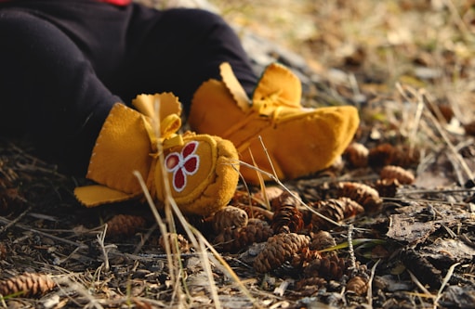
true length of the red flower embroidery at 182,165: 3 cm
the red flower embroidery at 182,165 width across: 2 cm
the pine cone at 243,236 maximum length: 4 cm
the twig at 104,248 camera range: 61 cm
